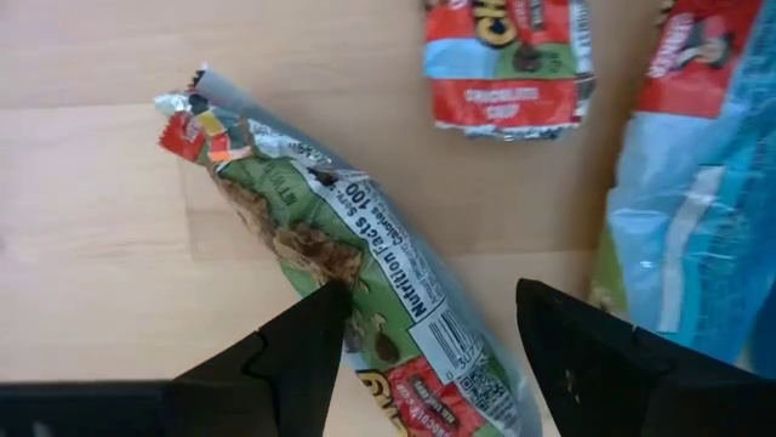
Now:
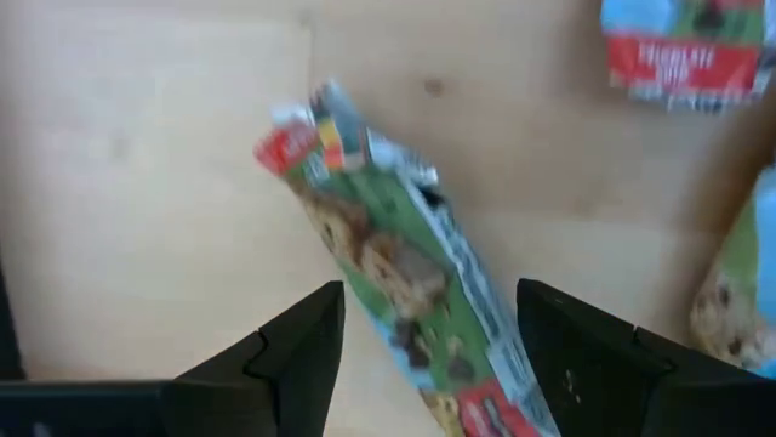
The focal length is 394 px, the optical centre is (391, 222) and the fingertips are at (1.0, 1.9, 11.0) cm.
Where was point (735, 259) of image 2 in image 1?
[603, 272]
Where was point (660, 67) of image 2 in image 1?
[487, 106]
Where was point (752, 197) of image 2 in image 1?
[606, 216]
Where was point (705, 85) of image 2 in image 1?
[534, 118]
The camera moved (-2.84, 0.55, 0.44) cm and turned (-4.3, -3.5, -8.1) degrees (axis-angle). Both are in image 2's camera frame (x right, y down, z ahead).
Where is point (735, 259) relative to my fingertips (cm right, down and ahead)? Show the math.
Same point in image 1: (603, 272)
Lens distortion: small
Corrected for the turn = (603, 272) rotated by (4.3, 3.5, 8.1) degrees = (625, 275)
Disparity in x = 625 - 735 = -110 px
Pixels from centre = 625 - 391 = 234 px
Depth = (focal length · move right - pixels from centre · move ahead) / disparity = (394 · (-2.84) - 234 · 0.44) / (-110) = (-1118.96 - 102.96) / (-110) = -1221.92 / (-110) = 11.1 cm
Right of the camera = (x - centre x) · depth / focal length = (735 - 391) · 11.1 / 394 = 9.7 cm
Down from the camera = (y - centre y) · depth / focal length = (259 - 222) · 11.1 / 394 = 1.0 cm
From the fingertips = (right, down, depth) - fingertips = (9.7, 1.0, 11.1) - (1.0, 1.9, 11.0) = (8.7, -0.9, 0.1) cm
If I closed now, would that point be between the fingertips? no
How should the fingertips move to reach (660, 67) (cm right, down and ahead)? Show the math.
Same point in image 1: (487, 106)
Lens distortion: small
Corrected for the turn = (487, 106) rotated by (4.3, 3.5, 8.1) degrees = (534, 88)
Disparity in x = 534 - 660 = -126 px
Pixels from centre = 534 - 391 = 143 px
Depth = (focal length · move right - pixels from centre · move ahead) / disparity = (394 · (-2.84) - 143 · 0.44) / (-126) = (-1118.96 - 62.92) / (-126) = -1181.88 / (-126) = 9.4 cm
Right of the camera = (x - centre x) · depth / focal length = (660 - 391) · 9.4 / 394 = 6.4 cm
Down from the camera = (y - centre y) · depth / focal length = (67 - 222) · 9.4 / 394 = -3.7 cm
From the fingertips = (right, down, depth) - fingertips = (6.4, -3.7, 9.4) - (1.0, 1.9, 11.0) = (5.4, -5.6, -1.6) cm
If I closed now, would that point be between the fingertips? no
